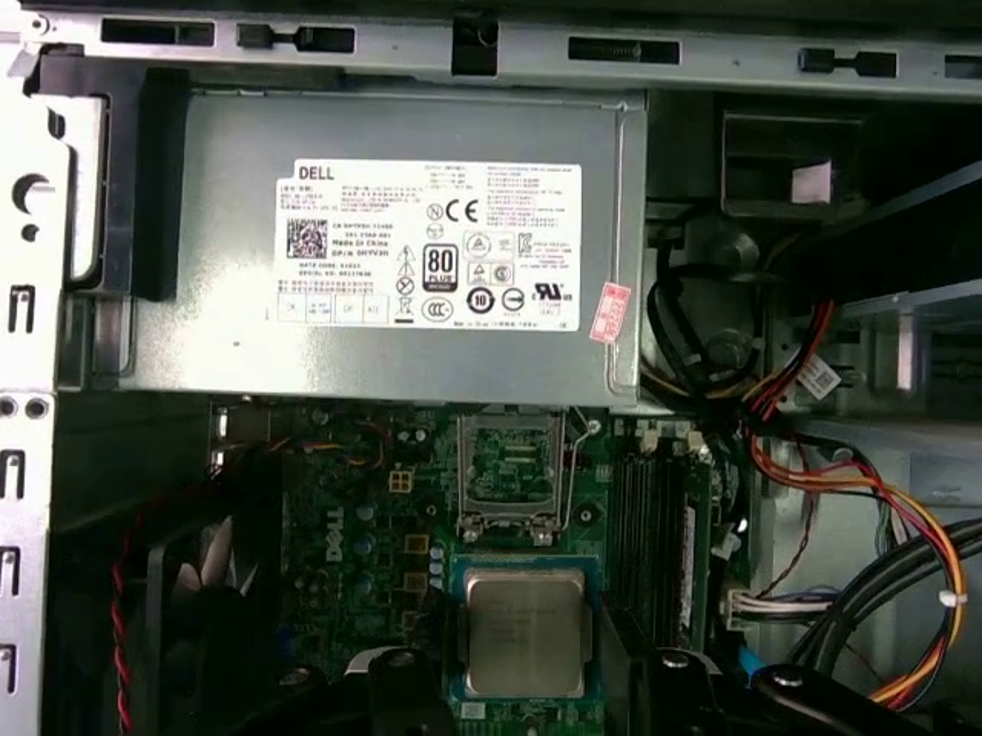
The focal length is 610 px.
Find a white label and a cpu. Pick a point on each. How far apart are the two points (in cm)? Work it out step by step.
White label: at (416, 247), depth ≈ 15.5 cm
Cpu: at (525, 629), depth ≈ 15.1 cm
Difference in the image plane ≈ 10.0 cm
Depth difference = 15.5 − 15.1 = 0.4 cm
Straight-line distance = √(difference in the image plane² + depth difference²) = √(10.0² + 0.4²) = 10.0 cm
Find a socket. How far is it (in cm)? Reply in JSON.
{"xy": [514, 468], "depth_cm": 29.7}
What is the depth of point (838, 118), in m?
0.156
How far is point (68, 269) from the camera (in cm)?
14.0
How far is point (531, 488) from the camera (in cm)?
29.7
